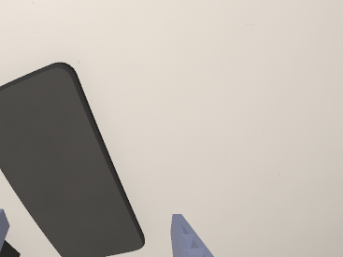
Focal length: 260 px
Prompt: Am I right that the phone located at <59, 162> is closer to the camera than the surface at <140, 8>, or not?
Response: no

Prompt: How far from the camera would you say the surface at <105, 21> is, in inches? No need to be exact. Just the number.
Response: 5

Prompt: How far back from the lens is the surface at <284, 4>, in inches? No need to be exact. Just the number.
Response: 5

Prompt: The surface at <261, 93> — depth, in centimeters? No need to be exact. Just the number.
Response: 16

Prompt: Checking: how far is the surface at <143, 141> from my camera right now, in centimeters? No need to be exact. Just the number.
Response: 16

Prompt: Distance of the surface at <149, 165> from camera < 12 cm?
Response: no

